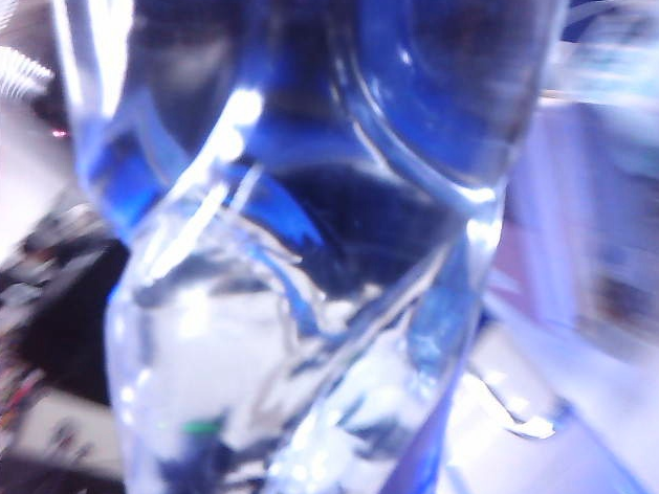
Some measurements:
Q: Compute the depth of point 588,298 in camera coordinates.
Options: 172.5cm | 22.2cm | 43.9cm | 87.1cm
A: 43.9cm
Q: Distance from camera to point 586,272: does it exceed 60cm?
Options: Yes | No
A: No
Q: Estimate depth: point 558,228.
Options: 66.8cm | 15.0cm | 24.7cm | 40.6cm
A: 40.6cm
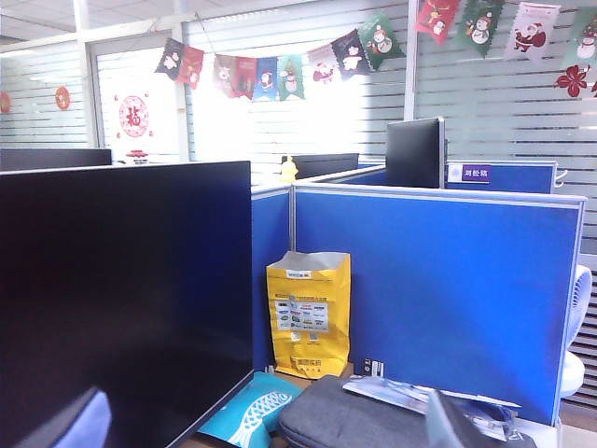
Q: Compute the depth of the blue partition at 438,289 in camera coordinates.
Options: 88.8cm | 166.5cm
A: 88.8cm
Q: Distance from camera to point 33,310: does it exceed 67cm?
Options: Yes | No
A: No
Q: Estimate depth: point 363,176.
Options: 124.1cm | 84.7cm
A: 124.1cm
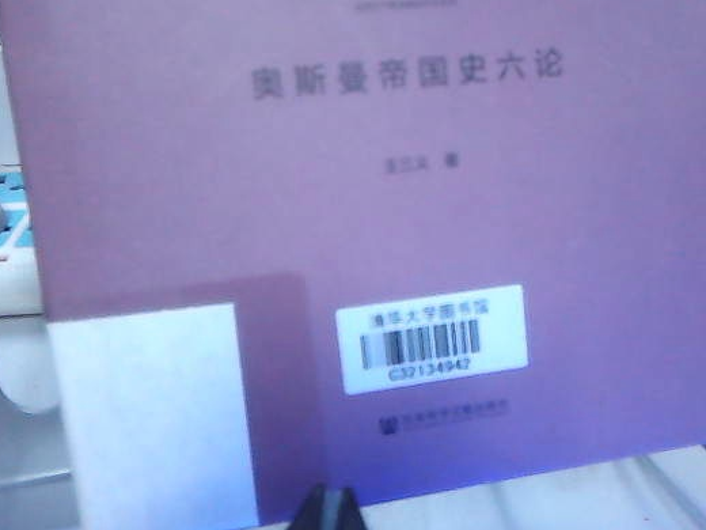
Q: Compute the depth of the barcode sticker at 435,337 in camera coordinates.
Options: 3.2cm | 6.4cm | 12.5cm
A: 12.5cm
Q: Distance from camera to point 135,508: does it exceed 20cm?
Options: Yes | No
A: No
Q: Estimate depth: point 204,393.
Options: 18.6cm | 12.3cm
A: 12.3cm
